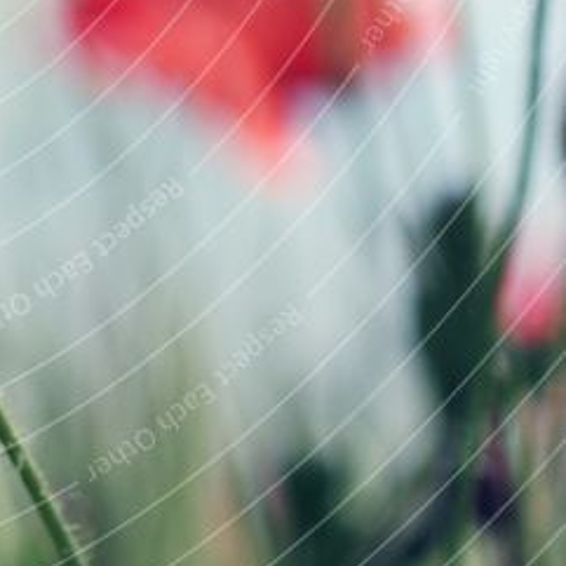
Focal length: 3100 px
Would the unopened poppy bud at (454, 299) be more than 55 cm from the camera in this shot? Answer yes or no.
No.
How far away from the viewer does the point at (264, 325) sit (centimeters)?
37.5
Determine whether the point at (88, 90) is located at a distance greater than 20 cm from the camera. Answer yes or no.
Yes.
